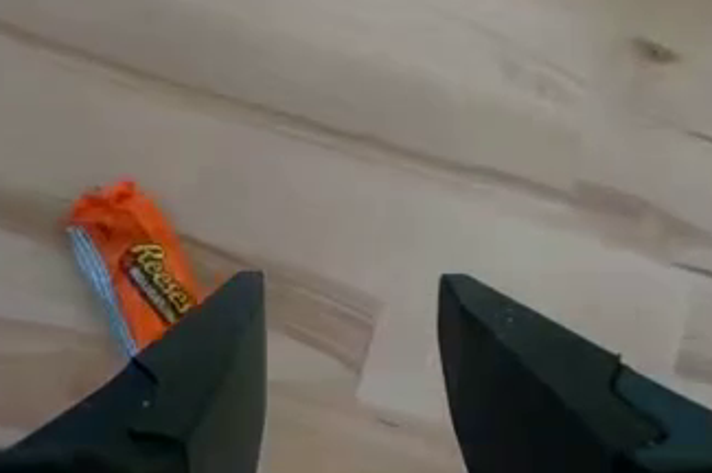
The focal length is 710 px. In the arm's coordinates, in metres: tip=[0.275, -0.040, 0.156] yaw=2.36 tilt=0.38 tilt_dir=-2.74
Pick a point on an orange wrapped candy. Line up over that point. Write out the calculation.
Orange wrapped candy: pixel (132, 270)
Spot straight below the gripper: (254, 230)
Error right in the picture ≈ -0.045 m
Error up in the picture ≈ -0.013 m
Picture right, in the arm's axes = (cos(yaw), sin(yaw)) = (cos(2.36), sin(2.36)) = (-0.710, 0.704)
Picture up, in the arm's axes = (-sin(yaw), cos(yaw)) = (-0.704, -0.710)
Move = error right × picture right + error up × picture up = -0.045 × (-0.710, 0.704) + (-0.013) × (-0.704, -0.710) = (0.041, -0.022) m
New position = tip + move = (0.275, -0.040) + (0.041, -0.022) = (0.316, -0.062) m
Length of the move = √(0.041² + (-0.022)²) = 0.047 m
Lined up before moving (within 0.02 m)? 0.047 ≥ 0.02, so no
